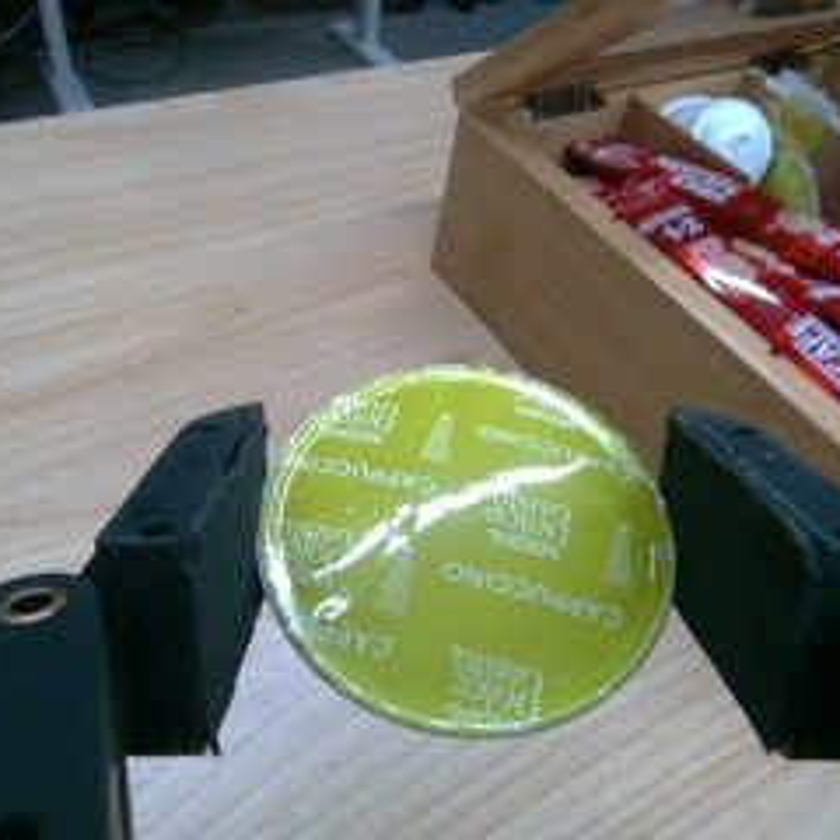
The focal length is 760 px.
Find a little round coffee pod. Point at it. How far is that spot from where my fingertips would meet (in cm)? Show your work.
Where the fingertips would meet: at (453, 471), depth ≈ 11.4 cm
Little round coffee pod: at (467, 537), depth ≈ 8.3 cm
Ahead = object depth - fingertip depth = 8.3 - 11.4 = -3.1 cm
Right of the fingertips ≈ -0.1 cm
Down from the fingertips ≈ 0.5 cm
Distance = √(ahead² + right² + down²) = √((-3.1)² + (-0.1)² + 0.5²) = 3.1 cm
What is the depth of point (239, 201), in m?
0.36
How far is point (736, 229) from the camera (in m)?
0.26
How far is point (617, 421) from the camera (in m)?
0.27
